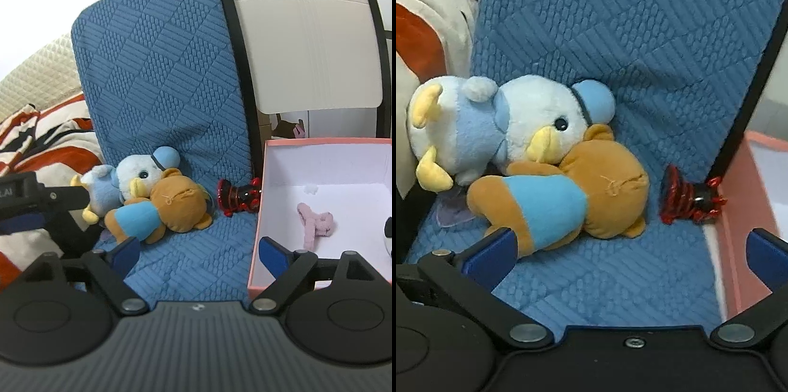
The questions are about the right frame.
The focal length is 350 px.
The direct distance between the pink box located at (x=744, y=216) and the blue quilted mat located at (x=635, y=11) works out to 28.6 cm.
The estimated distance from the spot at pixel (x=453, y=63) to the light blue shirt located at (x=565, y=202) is 29.1 cm.
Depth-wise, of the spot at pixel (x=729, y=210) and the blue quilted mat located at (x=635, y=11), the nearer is the blue quilted mat located at (x=635, y=11).
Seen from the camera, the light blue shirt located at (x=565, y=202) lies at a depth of 37.4 cm.
